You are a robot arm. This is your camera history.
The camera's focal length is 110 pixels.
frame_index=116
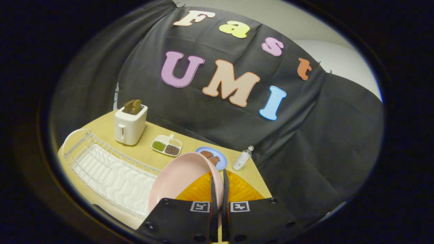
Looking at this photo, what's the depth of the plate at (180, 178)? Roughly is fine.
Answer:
8 inches
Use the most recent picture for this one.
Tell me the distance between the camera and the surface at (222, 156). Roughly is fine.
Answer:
27 inches
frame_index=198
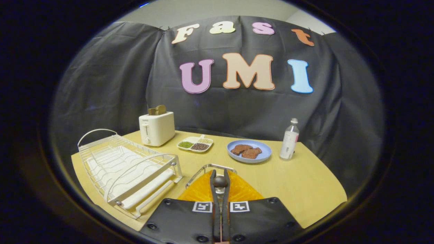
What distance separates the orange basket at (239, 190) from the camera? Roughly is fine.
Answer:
3 inches
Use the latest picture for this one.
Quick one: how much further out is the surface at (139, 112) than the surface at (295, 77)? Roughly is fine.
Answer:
12 inches
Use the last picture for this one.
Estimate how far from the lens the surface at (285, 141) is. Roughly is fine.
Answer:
16 inches
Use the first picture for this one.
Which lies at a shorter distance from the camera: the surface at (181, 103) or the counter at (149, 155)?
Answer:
the counter at (149, 155)
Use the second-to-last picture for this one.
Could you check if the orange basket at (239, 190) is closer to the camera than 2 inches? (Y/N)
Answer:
N
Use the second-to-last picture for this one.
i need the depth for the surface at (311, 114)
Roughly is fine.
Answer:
33 inches
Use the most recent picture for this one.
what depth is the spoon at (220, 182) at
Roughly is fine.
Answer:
4 inches
